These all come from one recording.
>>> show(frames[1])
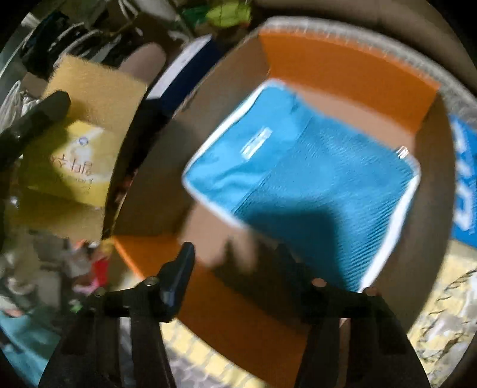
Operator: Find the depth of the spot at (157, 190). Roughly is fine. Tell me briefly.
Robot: Around 18cm.
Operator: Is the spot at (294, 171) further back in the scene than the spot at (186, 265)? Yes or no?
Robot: Yes.
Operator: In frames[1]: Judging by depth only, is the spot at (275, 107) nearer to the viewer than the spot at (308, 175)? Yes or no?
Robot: No.
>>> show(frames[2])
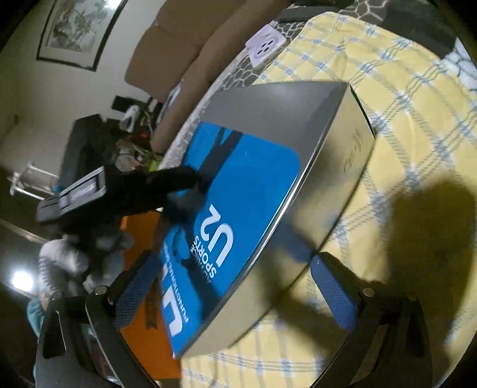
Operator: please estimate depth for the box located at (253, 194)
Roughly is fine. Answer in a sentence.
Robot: I'd say 9cm.
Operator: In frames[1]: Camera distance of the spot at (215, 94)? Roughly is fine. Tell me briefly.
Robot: Close to 18cm.
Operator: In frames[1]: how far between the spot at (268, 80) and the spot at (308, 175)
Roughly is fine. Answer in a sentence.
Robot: I'd say 17cm.
